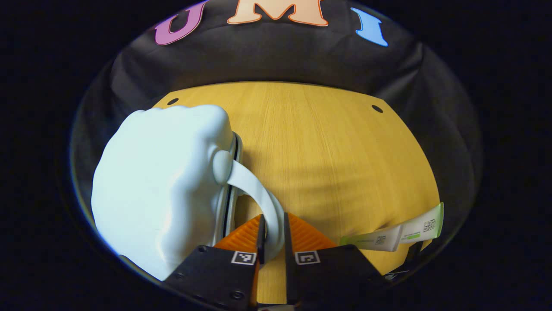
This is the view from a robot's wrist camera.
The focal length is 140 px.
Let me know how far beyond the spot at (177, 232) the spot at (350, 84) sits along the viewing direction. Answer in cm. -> 36.4
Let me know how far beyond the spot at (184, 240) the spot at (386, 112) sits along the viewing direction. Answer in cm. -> 34.1
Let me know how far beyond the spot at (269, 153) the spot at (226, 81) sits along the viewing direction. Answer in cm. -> 18.5
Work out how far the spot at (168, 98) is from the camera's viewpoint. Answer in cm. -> 43.4
